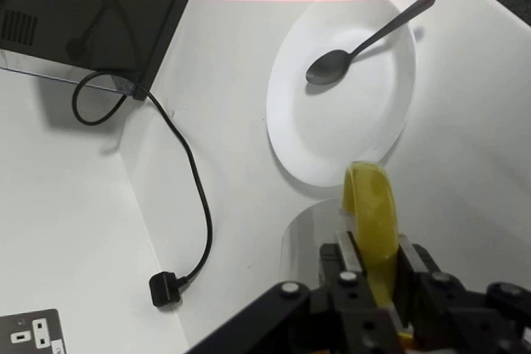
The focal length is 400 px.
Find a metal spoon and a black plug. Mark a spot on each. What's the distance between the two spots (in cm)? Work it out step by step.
Metal spoon: at (327, 69), depth ~ 39.9 cm
Black plug: at (165, 284), depth ~ 59.2 cm
Difference across the image ~ 33.3 cm
Depth difference = 59.2 - 39.9 = 19.3 cm
Distance = sqrt(difference across the image**2 + depth difference**2) = sqrt(33.3**2 + 19.3**2) = 38.5 cm
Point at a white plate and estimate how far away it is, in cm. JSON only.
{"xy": [335, 124], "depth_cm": 40.6}
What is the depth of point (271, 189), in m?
0.479
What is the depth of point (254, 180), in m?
0.500
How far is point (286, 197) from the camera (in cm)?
46.1
